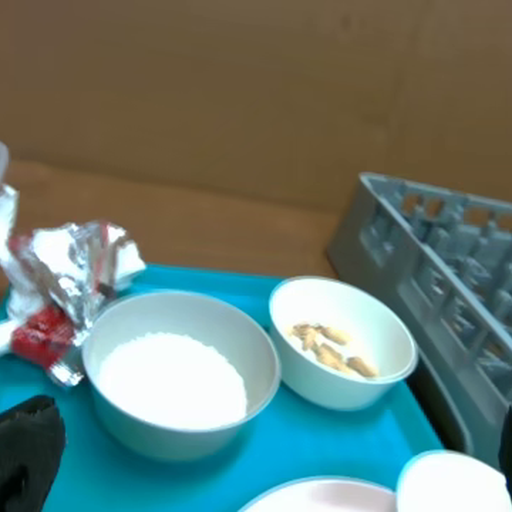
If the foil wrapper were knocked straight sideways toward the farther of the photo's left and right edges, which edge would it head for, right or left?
Right
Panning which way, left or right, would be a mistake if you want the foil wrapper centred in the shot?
Right
